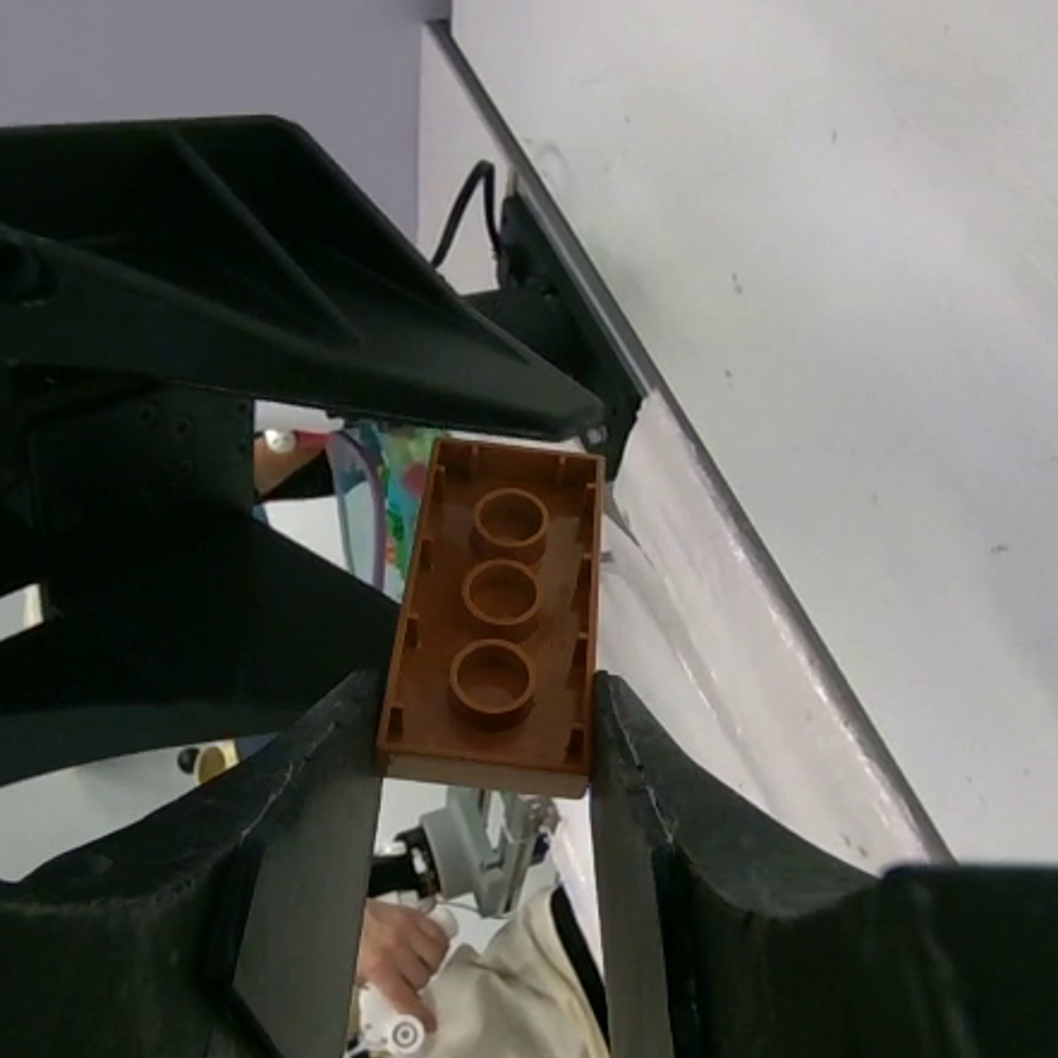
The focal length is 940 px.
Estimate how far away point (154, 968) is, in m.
0.054
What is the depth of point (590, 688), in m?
0.139
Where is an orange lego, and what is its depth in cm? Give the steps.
Position in the image: (489, 618)
Edge pixels: (399, 606), (595, 626)
Apparent size = sqrt((595 - 399)**2 + (626 - 606)**2) = 197 px
Actual size ~ 3.2 cm
Depth = focal length * actual size / apparent size = 940 * 3.2 / 197 = 15.3 cm
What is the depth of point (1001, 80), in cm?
24.8
